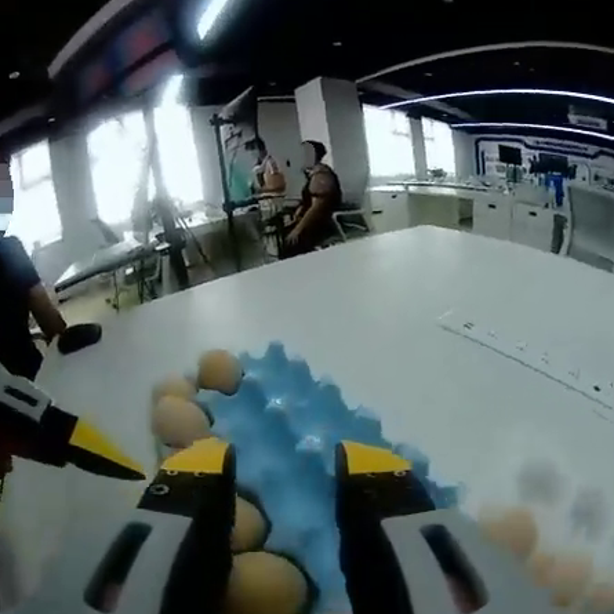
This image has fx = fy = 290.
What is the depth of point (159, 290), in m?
2.06
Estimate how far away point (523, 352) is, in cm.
26.0
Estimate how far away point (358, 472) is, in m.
0.09
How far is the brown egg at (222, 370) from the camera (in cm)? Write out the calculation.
Physical span ≈ 4.1 cm
Edges: (199, 365), (242, 376)
Apparent span = √((242 - 199)² + (376 - 365)²) = 44 px
Depth = focal length × physical span / apparent span = 290 × 4.1 / 44 = 27.0 cm
